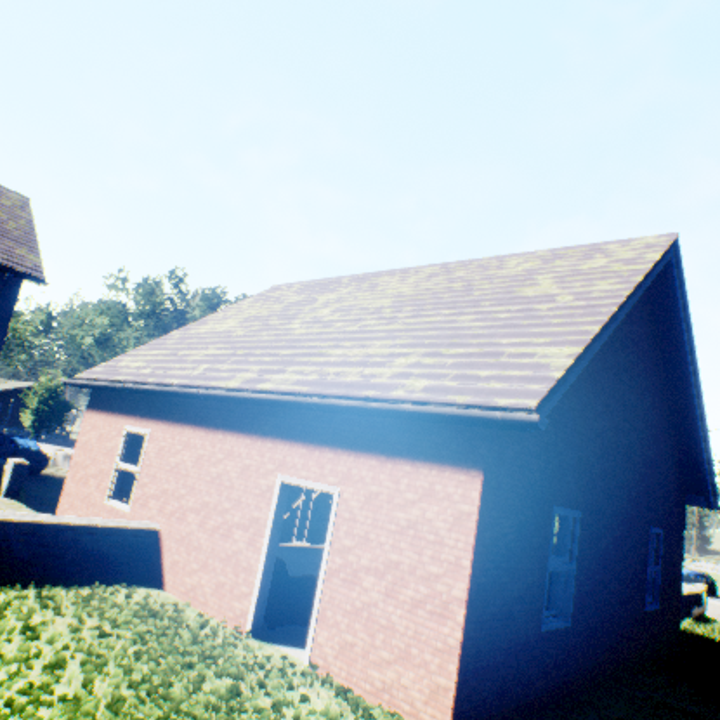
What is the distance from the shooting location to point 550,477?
7623 millimetres

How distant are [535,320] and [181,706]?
6433mm

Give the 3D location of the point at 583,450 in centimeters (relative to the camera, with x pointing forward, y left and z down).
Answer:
(857, -335, 136)

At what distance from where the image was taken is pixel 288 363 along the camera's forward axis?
30.9ft

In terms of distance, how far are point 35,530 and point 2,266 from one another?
44.9ft

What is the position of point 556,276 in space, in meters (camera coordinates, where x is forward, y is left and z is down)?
(10.06, -3.48, -1.49)

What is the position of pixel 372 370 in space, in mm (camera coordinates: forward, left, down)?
(8019, -164, 151)

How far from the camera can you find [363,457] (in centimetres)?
727

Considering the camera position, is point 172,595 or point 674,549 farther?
point 674,549

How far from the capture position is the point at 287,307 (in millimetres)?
13995

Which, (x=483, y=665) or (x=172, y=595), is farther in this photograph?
(x=172, y=595)

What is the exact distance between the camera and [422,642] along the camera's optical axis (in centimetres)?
610

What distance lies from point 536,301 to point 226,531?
20.0ft

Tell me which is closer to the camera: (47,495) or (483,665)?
(483,665)

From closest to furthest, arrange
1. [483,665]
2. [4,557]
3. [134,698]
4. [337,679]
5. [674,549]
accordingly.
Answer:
[134,698]
[483,665]
[337,679]
[4,557]
[674,549]

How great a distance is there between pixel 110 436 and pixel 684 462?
13005 millimetres

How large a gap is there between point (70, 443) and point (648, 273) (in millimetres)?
72949

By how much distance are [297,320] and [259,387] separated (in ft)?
13.1

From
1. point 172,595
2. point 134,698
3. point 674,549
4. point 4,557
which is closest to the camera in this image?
point 134,698

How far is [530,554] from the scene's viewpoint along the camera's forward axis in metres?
7.13

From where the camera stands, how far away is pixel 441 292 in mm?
11234

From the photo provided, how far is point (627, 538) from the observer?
10221 millimetres

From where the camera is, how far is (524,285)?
33.1 ft
